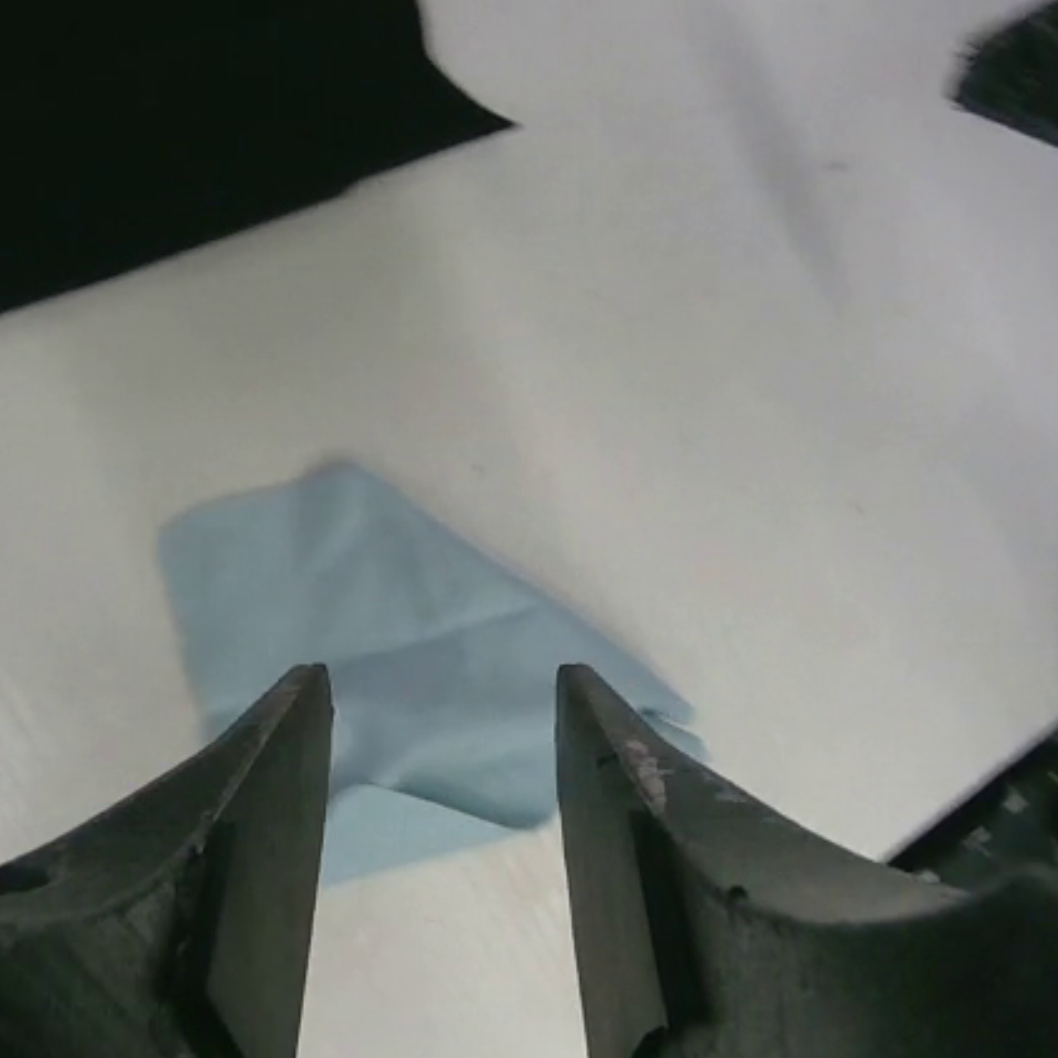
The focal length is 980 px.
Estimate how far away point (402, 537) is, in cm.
26.1
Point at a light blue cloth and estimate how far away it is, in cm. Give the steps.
Position in the image: (319, 567)
Opposite edges: (359, 468), (492, 839)
Size in pixels = √((492 - 359)² + (839 - 468)²) = 394 px
Physical size ≈ 10.7 cm
Depth = focal length · physical size / size in pixels = 980 · 10.7 / 394 = 26.6 cm
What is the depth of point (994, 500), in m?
0.331
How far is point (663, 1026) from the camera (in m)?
0.071
